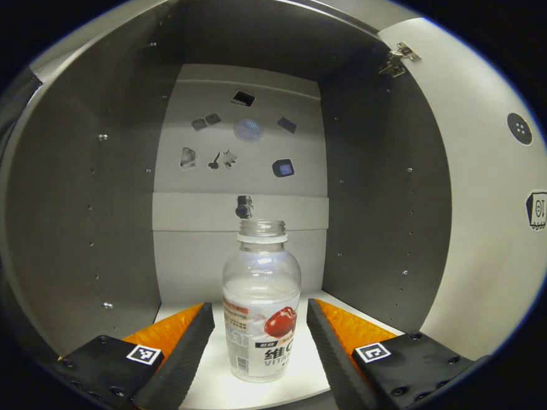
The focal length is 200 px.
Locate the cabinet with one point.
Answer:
[73, 205]

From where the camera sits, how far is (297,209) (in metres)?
0.40

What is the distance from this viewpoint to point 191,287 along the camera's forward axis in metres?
0.33

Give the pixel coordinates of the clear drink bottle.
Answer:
(261, 311)

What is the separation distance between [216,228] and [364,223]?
263 millimetres

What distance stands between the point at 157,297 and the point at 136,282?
0.12 meters

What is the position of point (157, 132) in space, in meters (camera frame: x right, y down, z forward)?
(-0.209, -0.156, 0.300)

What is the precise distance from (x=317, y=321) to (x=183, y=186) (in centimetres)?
32.8

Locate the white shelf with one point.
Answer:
[209, 386]

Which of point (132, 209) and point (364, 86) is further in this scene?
point (364, 86)

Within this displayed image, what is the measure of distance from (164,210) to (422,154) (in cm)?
42.4

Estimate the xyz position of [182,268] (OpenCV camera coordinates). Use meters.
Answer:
(-0.166, 0.130, 0.324)

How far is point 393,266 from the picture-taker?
9.93 inches

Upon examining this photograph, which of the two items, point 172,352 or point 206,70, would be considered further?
point 206,70

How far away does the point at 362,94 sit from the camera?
31.2cm

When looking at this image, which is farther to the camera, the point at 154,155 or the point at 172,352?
the point at 154,155

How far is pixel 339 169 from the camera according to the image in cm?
40.0

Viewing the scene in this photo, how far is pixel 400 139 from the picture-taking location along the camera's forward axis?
0.25m

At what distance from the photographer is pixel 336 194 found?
0.41 metres

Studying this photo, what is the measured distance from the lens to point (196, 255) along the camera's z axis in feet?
1.09
